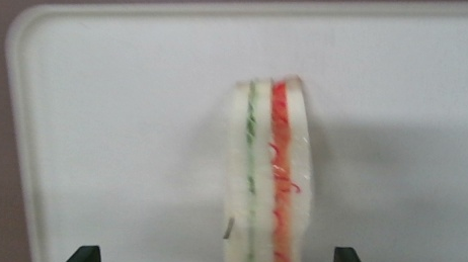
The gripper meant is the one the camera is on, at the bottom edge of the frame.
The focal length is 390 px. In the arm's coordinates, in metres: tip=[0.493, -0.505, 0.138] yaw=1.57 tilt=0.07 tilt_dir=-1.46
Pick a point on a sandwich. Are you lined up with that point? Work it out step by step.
Sandwich: pixel (267, 203)
Spot straight below the gripper: (237, 193)
Offset right in the picture: about 0.018 m
Offset up in the picture: about -0.004 m
Picture right, in the arm's axes = (cos(yaw), sin(yaw)) = (cos(1.57), sin(1.57)) = (0.001, 1.000)
Picture up, in the arm's axes = (-sin(yaw), cos(yaw)) = (-1.000, 0.001)
Move = offset right * picture right + offset up * picture up = 0.018 * (0.001, 1.000) + (-0.004) * (-1.000, 0.001) = (0.004, 0.018) m
Goal = tip + move = (0.493, -0.505) + (0.004, 0.018) = (0.497, -0.487) m
Distance to move = sqrt(0.004^2 + 0.018^2) = 0.018 m
Lined up (within 0.02 m)? 0.018 < 0.02, so yes
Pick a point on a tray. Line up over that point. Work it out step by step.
Tray: pixel (127, 80)
Spot straight below the gripper: (237, 193)
Offset right in the picture: about -0.086 m
Offset up in the picture: about 0.065 m
Picture right, in the arm's axes = (cos(yaw), sin(yaw)) = (cos(1.57), sin(1.57)) = (0.001, 1.000)
Picture up, in the arm's axes = (-sin(yaw), cos(yaw)) = (-1.000, 0.001)
Move = offset right * picture right + offset up * picture up = -0.086 * (0.001, 1.000) + 0.065 * (-1.000, 0.001) = (-0.065, -0.086) m
Goal = tip + move = (0.493, -0.505) + (-0.065, -0.086) = (0.428, -0.591) m
Distance to move = sqrt((-0.065)^2 + (-0.086)^2) = 0.108 m
Lined up before the move (within 0.02 m)? 0.108 >= 0.02, so no
